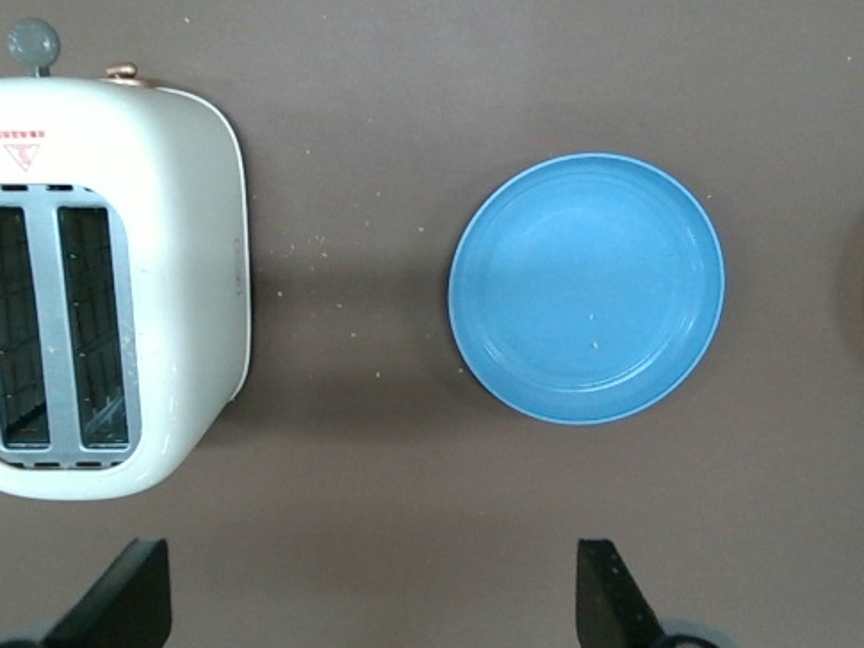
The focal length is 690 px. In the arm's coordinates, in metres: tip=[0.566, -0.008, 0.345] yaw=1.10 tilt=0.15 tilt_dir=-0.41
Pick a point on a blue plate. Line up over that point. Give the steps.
Blue plate: at (588, 275)
Going straight down, the gripper lands at: (400, 261)
Offset right in the image ≈ 0.139 m
Offset up in the image ≈ -0.012 m
Image right, in the arm's axes = (cos(yaw), sin(yaw)) = (cos(1.10), sin(1.10)) = (0.454, 0.891)
Image up, in the arm's axes = (-sin(yaw), cos(yaw)) = (-0.891, 0.454)
Move = offset right * image right + offset up * image up = 0.139 * (0.454, 0.891) + (-0.012) * (-0.891, 0.454) = (0.074, 0.118) m
New position = tip + move = (0.566, -0.008) + (0.074, 0.118) = (0.640, 0.110) m
Distance to move = sqrt(0.074^2 + 0.118^2) = 0.139 m
Already lined up (within 0.02 m)? 0.139 >= 0.02, so no
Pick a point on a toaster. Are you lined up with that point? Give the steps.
Toaster: at (82, 294)
Going straight down, the gripper lands at: (400, 261)
Offset right in the image ≈ -0.166 m
Offset up in the image ≈ 0.014 m (measured in the arm's xy plane; from this camera angle, the point appears below the landing spot)
Image right, in the arm's axes = (cos(yaw), sin(yaw)) = (cos(1.10), sin(1.10)) = (0.454, 0.891)
Image up, in the arm's axes = (-sin(yaw), cos(yaw)) = (-0.891, 0.454)
Move = offset right * image right + offset up * image up = -0.166 * (0.454, 0.891) + 0.014 * (-0.891, 0.454) = (-0.088, -0.142) m
New position = tip + move = (0.566, -0.008) + (-0.088, -0.142) = (0.478, -0.150) m
Distance to move = sqrt((-0.088)^2 + (-0.142)^2) = 0.167 m
Lined up (within 0.02 m)? 0.167 >= 0.02, so no
